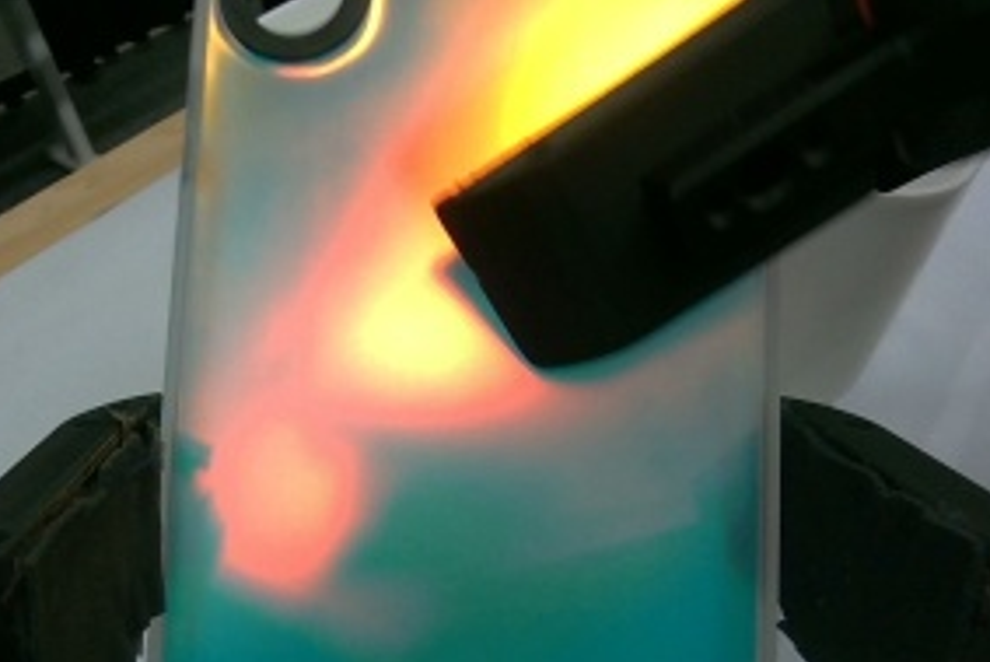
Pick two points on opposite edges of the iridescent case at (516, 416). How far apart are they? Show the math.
Real size ≈ 6.4 cm
Endpoints: (168, 414), (760, 418)
Apparent size = √((760 - 168)² + (418 - 414)²) = 592 px
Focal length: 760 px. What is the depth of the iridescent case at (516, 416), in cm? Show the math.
Depth = focal length · real size / apparent size = 760 · 6.4 / 592 = 8.2 cm
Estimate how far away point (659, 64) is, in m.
0.07
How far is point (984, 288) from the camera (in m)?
0.30
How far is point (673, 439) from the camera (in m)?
0.08
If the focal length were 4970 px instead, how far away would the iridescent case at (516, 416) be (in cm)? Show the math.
Depth = focal length · real size / apparent size = 4970 · 6.4 / 592 = 53.7 cm
